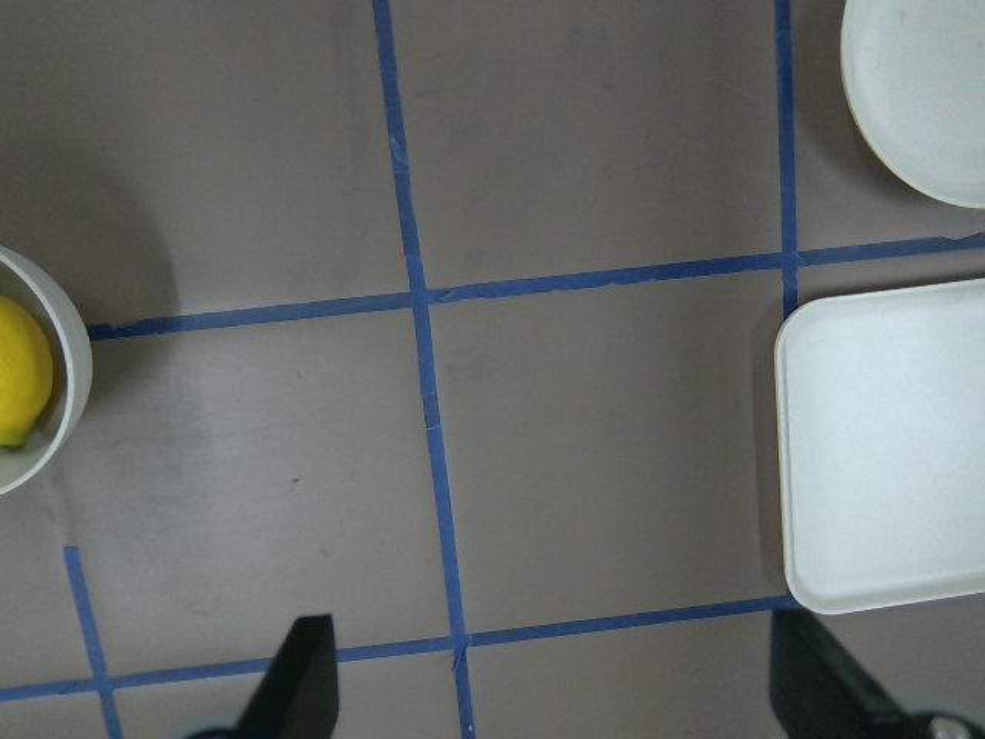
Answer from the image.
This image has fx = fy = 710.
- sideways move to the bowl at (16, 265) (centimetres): 25.9 to the left
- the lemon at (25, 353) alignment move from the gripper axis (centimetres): 27.8 to the left; 4.5 up
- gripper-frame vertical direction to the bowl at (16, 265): up
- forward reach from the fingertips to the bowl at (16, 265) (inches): 8.4
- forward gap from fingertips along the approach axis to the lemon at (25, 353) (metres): 0.246
